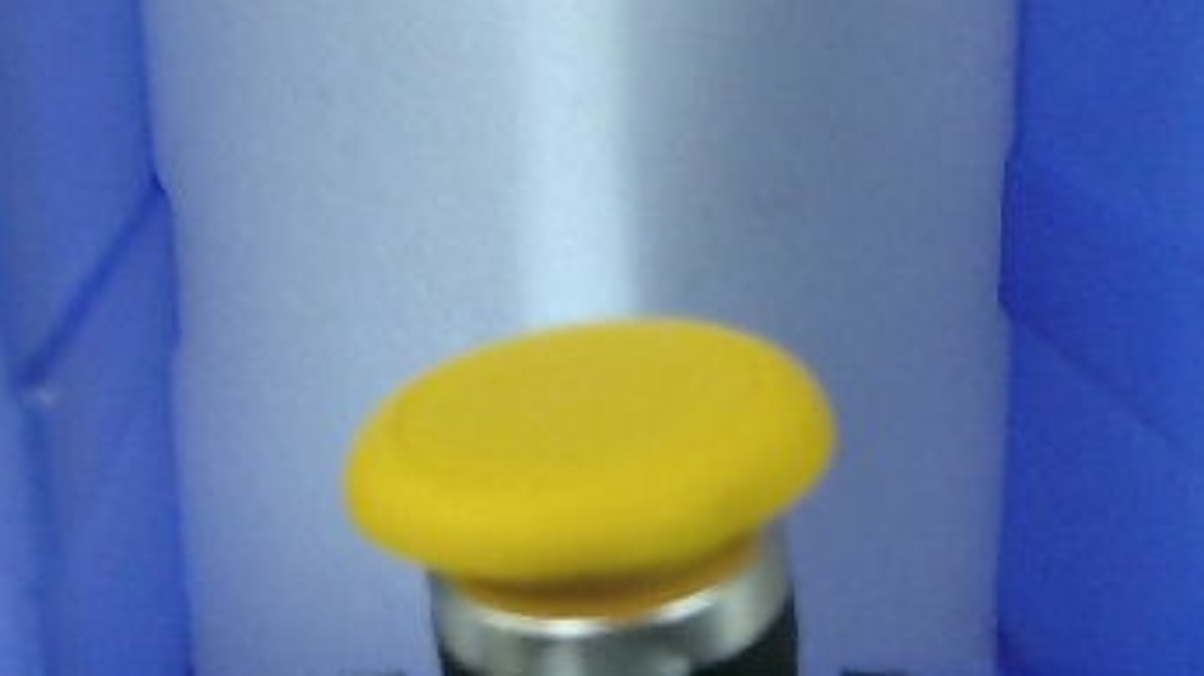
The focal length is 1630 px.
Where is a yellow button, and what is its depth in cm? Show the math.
Pixel: (568, 471)
Edge pixels: (356, 513), (829, 419)
Span in pixels = √((829 - 356)² + (513 - 419)²) = 482 px
Real span ≈ 4.3 cm
Distance = focal length · real span / span in pixels = 1630 · 4.3 / 482 = 14.5 cm
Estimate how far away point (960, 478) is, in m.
0.347
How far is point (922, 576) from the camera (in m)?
0.352
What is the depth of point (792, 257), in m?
0.334
